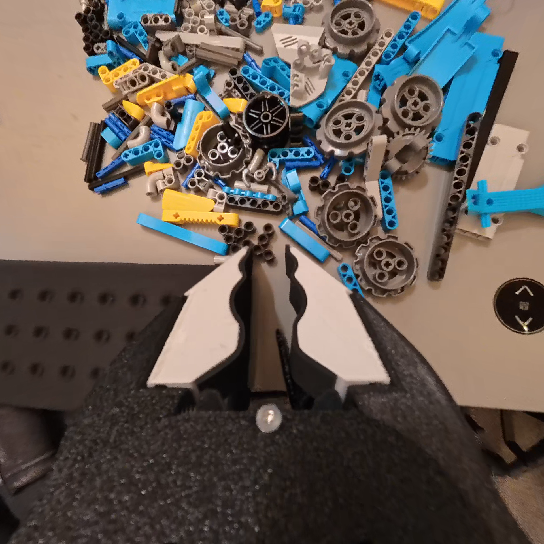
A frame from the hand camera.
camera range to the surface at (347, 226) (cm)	14.8
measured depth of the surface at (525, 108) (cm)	15.2
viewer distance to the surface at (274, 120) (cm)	15.0
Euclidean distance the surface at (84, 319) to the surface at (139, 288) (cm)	4.2
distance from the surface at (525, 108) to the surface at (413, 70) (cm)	7.8
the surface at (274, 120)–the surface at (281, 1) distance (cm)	9.8
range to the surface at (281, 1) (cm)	16.6
